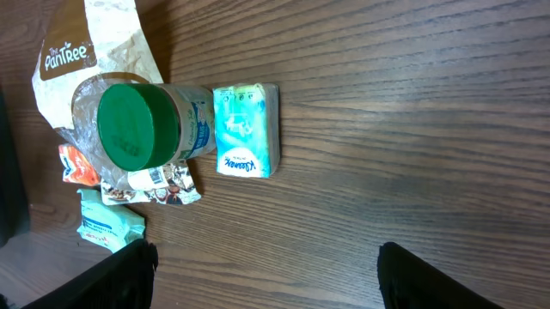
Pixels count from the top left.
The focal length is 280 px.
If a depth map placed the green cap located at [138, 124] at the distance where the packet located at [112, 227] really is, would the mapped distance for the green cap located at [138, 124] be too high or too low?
too high

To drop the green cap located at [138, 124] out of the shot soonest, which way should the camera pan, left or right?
right

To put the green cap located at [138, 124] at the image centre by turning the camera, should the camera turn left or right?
left

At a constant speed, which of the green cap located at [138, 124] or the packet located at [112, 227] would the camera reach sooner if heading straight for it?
the green cap

